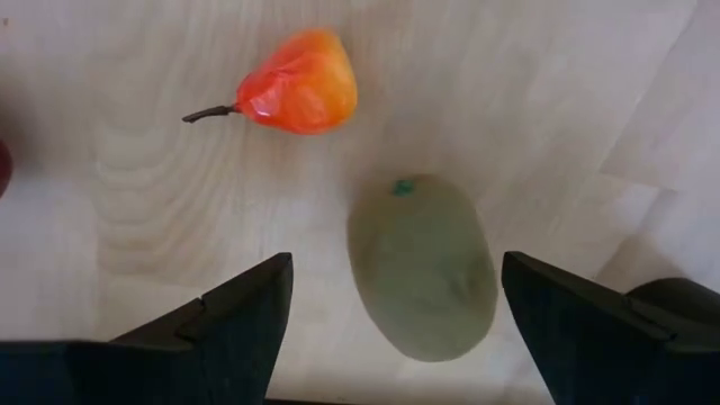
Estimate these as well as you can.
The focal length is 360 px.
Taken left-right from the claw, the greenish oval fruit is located 0.009 m right.
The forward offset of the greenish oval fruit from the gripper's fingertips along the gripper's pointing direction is 0.006 m.
